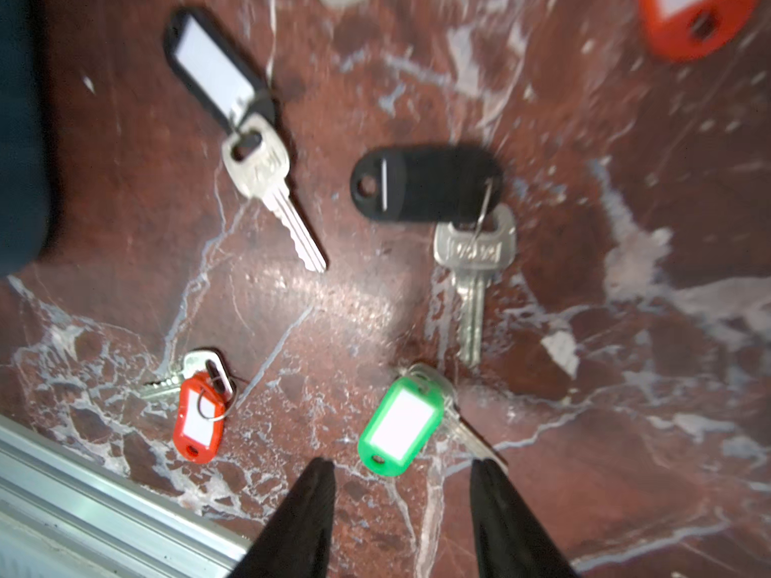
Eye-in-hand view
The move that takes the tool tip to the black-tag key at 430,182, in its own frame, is 0.01 m to the right, 0.07 m up and 0.04 m forward.
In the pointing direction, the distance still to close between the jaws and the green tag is 0.02 m.
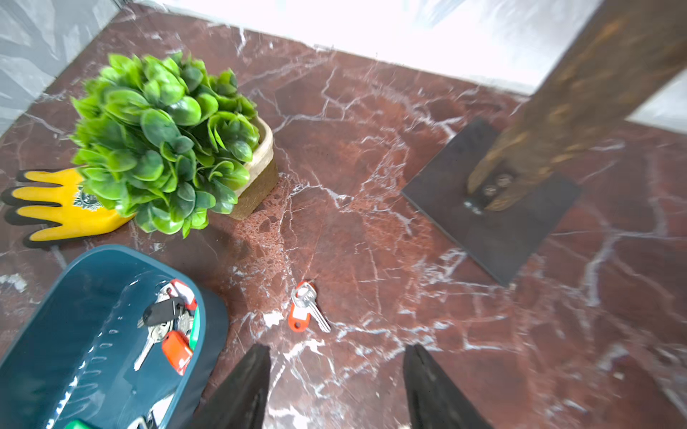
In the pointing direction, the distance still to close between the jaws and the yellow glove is 0.21 m.
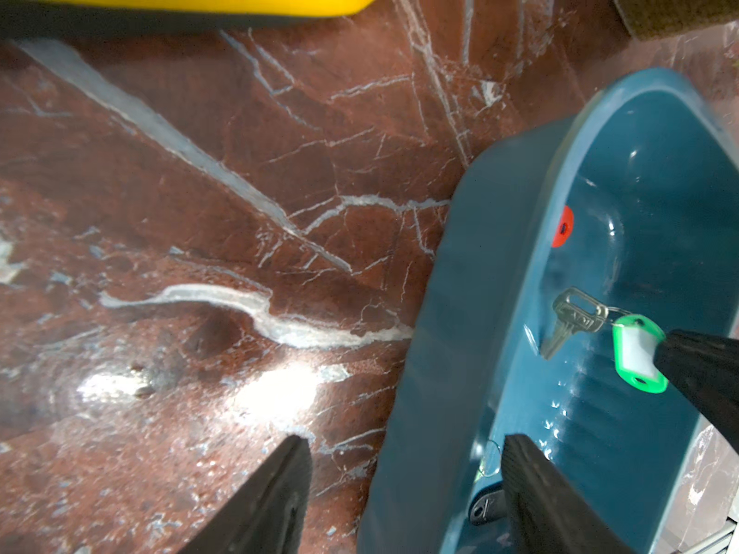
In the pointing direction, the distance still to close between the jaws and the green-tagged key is 0.05 m.
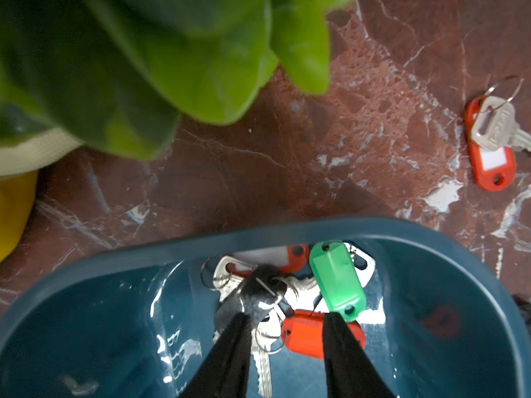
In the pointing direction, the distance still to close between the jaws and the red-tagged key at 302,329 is 0.02 m.
